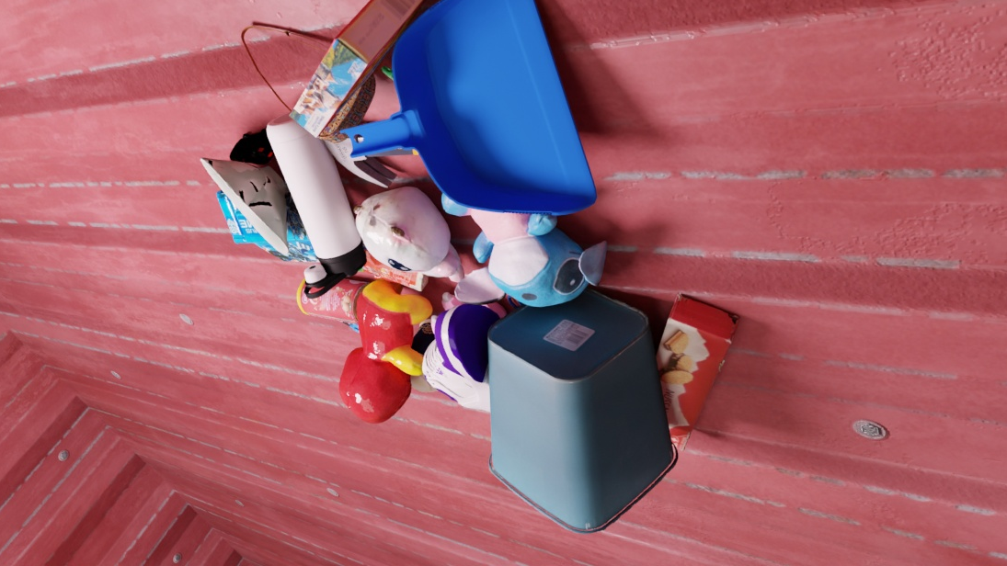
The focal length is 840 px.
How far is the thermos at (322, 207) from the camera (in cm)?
108.8
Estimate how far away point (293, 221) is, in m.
1.230
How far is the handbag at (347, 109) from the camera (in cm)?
97.8
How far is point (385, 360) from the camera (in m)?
1.182
